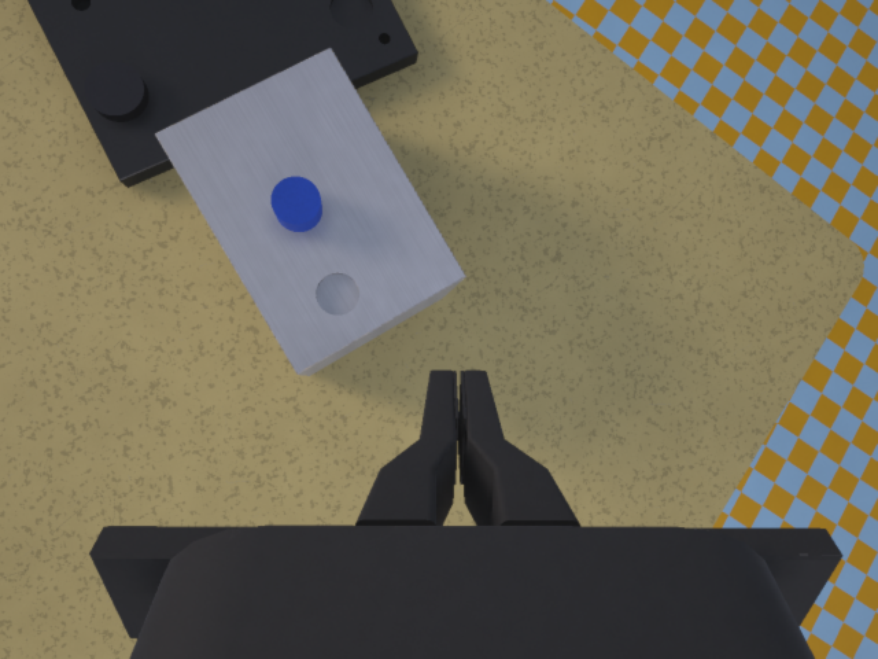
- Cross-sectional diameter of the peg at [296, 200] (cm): 1.9
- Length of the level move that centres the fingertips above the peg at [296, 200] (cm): 8.6
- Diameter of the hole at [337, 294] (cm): 1.7
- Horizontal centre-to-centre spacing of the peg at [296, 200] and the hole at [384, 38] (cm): 11.2
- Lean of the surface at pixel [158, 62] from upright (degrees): 90
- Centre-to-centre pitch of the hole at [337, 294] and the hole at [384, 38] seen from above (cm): 14.1
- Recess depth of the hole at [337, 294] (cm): 0.4
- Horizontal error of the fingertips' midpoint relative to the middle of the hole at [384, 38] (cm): 17.9
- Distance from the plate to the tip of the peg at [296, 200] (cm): 1.3
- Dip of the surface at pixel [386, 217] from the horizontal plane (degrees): 0
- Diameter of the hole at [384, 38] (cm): 0.6
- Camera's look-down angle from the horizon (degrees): 81
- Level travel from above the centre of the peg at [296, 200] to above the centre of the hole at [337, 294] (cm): 3.7
